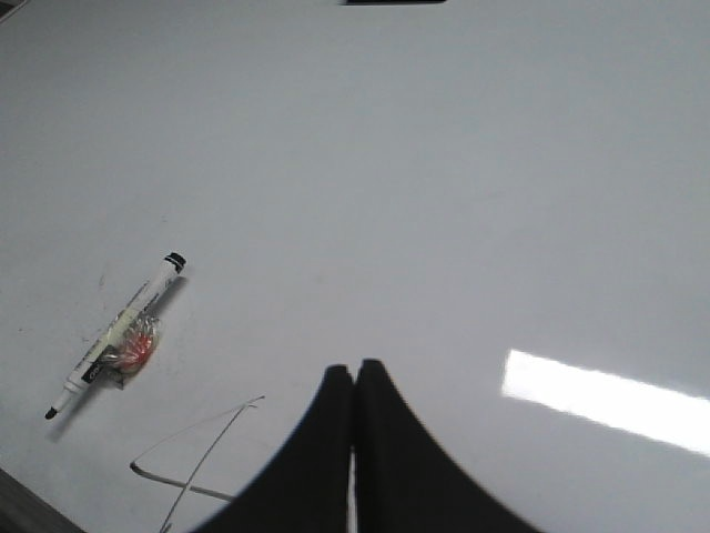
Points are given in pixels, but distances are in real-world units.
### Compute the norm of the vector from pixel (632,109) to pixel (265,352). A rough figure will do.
32 cm

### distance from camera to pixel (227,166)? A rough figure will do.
50 cm

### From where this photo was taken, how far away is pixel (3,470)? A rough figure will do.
37 cm

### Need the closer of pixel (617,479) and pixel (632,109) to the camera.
pixel (617,479)

